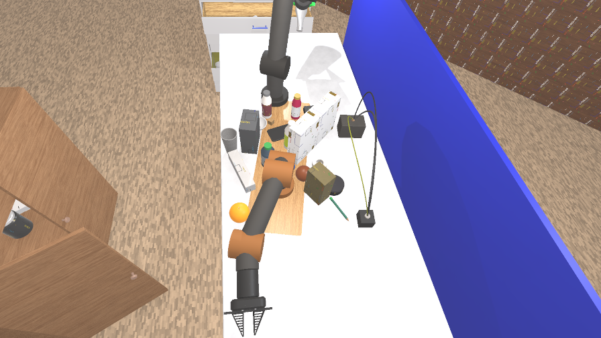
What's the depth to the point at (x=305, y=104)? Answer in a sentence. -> By my estimate, the point at (x=305, y=104) is 146.7 cm from the camera.
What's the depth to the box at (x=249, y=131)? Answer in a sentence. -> By my estimate, the box at (x=249, y=131) is 115.0 cm from the camera.
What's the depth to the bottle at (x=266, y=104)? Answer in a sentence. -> By my estimate, the bottle at (x=266, y=104) is 132.0 cm from the camera.
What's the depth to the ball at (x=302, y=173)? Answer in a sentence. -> By my estimate, the ball at (x=302, y=173) is 117.0 cm from the camera.
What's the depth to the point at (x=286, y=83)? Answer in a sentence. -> By my estimate, the point at (x=286, y=83) is 154.2 cm from the camera.
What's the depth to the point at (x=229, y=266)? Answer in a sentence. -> By my estimate, the point at (x=229, y=266) is 100.8 cm from the camera.
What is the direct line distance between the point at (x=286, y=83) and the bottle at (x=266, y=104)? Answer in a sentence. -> The straight-line distance between the point at (x=286, y=83) and the bottle at (x=266, y=104) is 28.5 cm.
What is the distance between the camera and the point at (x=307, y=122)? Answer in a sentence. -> The camera sees the point at (x=307, y=122) at a depth of 113.4 cm.
